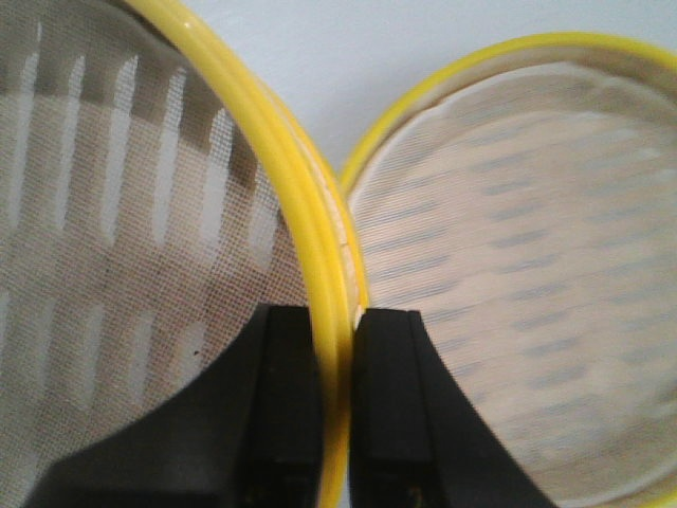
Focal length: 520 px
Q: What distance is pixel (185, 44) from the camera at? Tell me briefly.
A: Roughly 10.8 centimetres.
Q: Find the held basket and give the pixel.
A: (128, 211)
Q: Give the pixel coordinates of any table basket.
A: (528, 265)
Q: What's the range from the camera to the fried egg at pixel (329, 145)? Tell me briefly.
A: I can't see the fried egg here.
